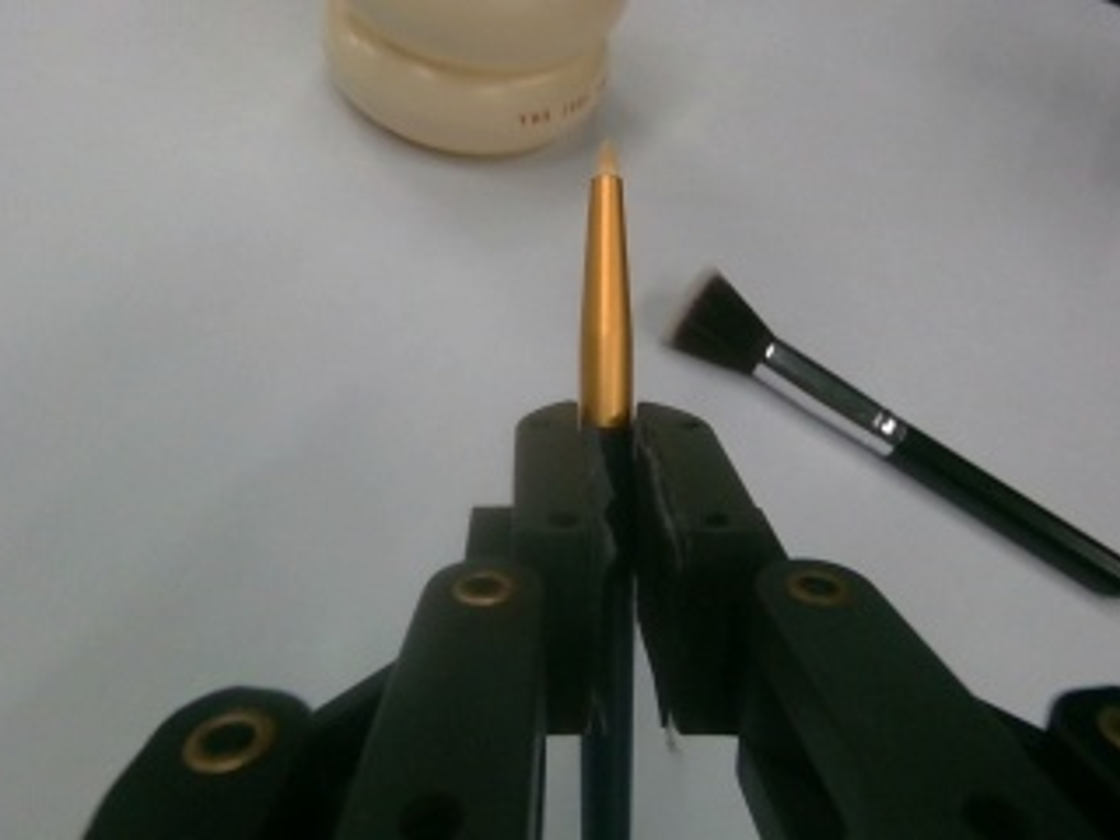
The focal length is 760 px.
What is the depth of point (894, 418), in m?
0.217
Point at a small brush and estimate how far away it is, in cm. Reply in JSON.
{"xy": [722, 334], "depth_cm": 22.1}
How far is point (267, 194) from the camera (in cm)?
23.5
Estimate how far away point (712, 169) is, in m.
0.283
